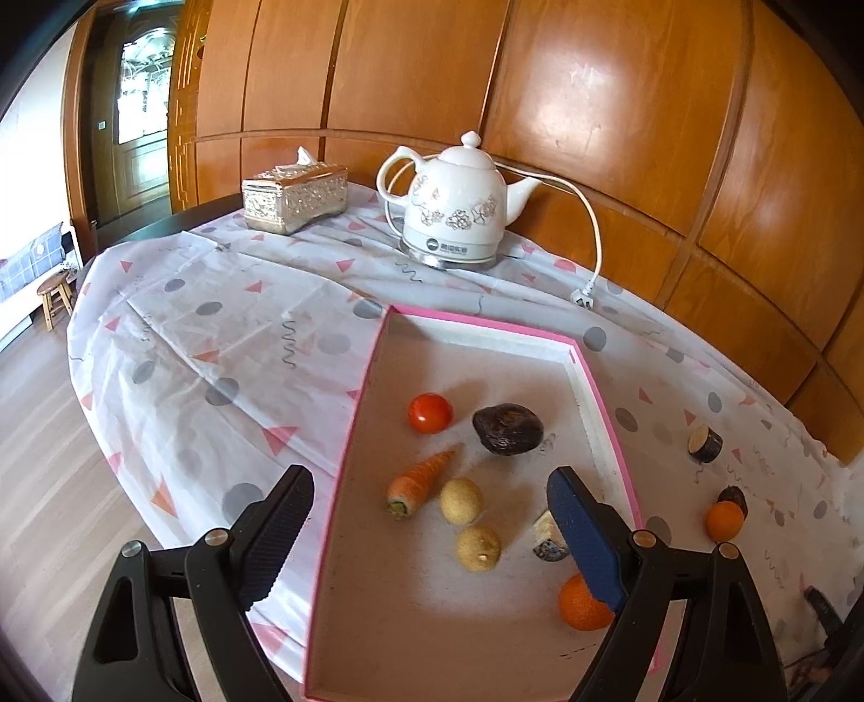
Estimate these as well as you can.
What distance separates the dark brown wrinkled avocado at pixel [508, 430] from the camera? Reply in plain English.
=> The estimated depth of the dark brown wrinkled avocado at pixel [508, 430] from the camera is 21 centimetres.
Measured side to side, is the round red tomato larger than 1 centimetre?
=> Yes
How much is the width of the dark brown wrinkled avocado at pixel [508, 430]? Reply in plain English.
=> Width-wise, the dark brown wrinkled avocado at pixel [508, 430] comes in at 4 centimetres.
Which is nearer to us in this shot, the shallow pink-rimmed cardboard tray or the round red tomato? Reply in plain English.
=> The shallow pink-rimmed cardboard tray and the round red tomato differ in depth, and the closer of them is the shallow pink-rimmed cardboard tray.
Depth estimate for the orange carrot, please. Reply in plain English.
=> The z-distance from the camera to the orange carrot is 18 centimetres.
